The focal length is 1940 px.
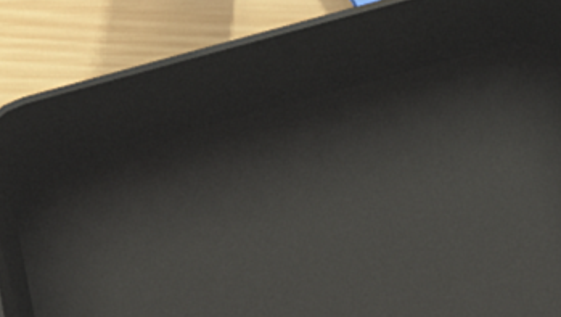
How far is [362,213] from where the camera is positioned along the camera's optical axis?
0.97 meters

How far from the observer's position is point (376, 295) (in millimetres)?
958

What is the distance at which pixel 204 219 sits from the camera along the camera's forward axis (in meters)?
0.98

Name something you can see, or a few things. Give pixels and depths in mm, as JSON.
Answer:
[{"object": "bin", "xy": [327, 248], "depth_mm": 971}]

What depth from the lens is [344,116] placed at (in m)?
1.00

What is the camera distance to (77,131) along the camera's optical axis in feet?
3.20

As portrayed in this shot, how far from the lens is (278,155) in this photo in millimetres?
994

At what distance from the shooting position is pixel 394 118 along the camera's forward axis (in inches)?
39.11

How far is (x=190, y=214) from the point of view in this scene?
987 millimetres

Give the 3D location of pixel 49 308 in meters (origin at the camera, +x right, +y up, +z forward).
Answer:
(-0.116, -0.075, 0.977)
